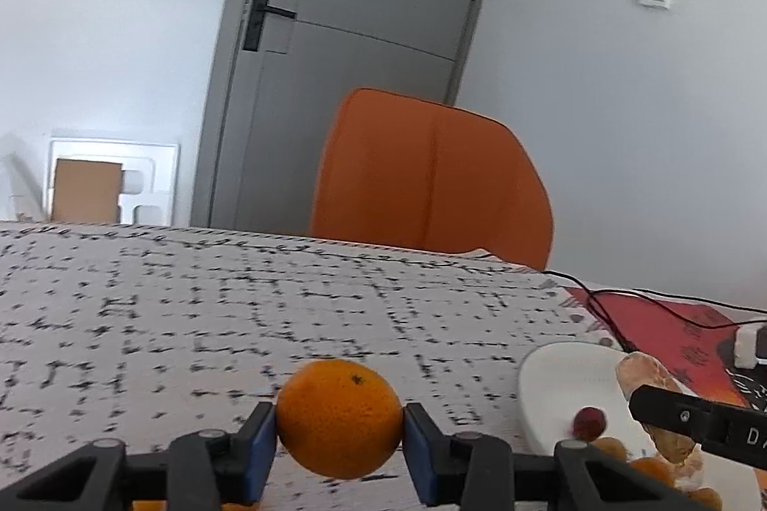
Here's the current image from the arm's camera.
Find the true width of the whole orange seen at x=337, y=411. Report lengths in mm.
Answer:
35 mm
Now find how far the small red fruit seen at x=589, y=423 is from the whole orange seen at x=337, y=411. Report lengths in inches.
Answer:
9.0 in
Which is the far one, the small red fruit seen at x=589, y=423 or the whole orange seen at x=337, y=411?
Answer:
The small red fruit
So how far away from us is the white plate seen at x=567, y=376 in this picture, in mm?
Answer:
319 mm
